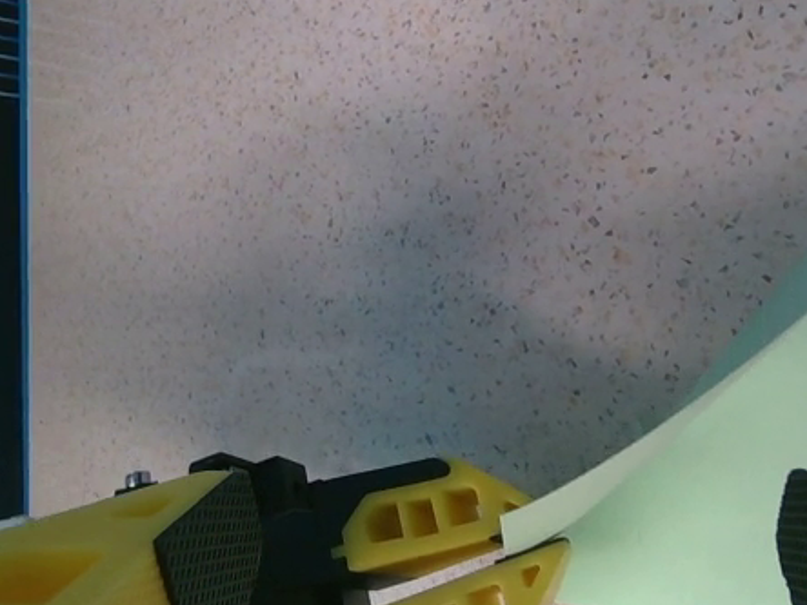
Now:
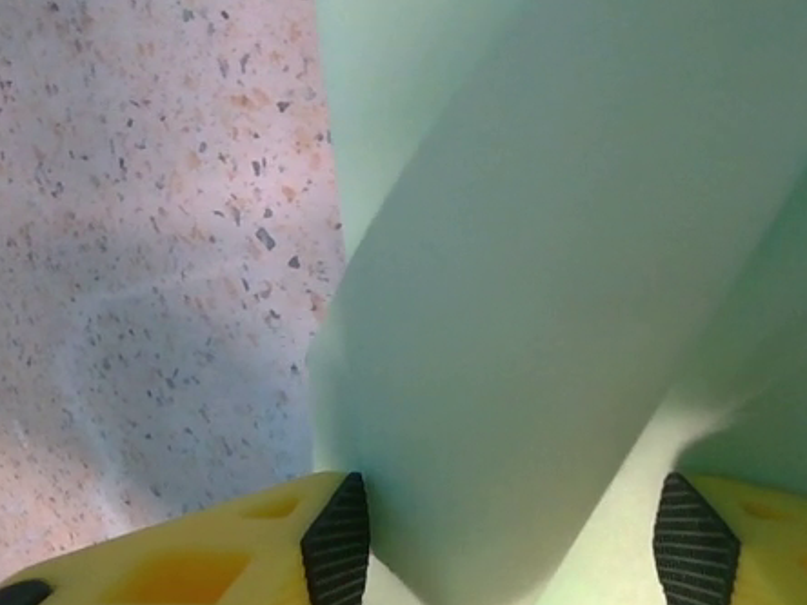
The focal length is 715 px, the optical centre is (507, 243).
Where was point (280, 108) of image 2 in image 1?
[622, 157]
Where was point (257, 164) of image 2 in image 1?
[599, 184]
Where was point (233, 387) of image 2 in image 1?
[543, 308]
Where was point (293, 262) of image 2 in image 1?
[608, 233]
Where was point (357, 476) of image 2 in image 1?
on the gripper
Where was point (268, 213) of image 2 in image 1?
[599, 208]
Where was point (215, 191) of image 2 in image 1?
[566, 198]
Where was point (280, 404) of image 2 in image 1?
[576, 314]
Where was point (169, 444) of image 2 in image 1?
[477, 352]
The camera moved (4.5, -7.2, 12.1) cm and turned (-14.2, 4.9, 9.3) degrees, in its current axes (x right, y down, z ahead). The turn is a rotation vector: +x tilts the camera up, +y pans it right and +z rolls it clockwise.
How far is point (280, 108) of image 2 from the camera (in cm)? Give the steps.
Same point in image 1: (622, 157)
Lens distortion: small
With the camera's turn undone = (622, 157) rotated by (14.2, -4.9, -9.3) degrees = (534, -44)
Shift in x = 534 - 280 = 254 px
Pixels from centre = 534 - 507 = 27 px
Depth = (focal length * move right - pixels from centre * move ahead) / shift = (715 * 4.5 - 27 * 12.1) / 254 = (3217.5 - 326.7) / 254 = 2890.8 / 254 = 11.4 cm
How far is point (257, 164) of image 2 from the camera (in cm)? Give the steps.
Same point in image 1: (599, 184)
Lens distortion: small
With the camera's turn undone = (599, 184) rotated by (14.2, -4.9, -9.3) degrees = (515, -10)
Shift in x = 515 - 257 = 258 px
Pixels from centre = 515 - 507 = 8 px
Depth = (focal length * move right - pixels from centre * move ahead) / shift = (715 * 4.5 - 8 * 12.1) / 258 = (3217.5 - 96.8) / 258 = 3120.7 / 258 = 12.1 cm
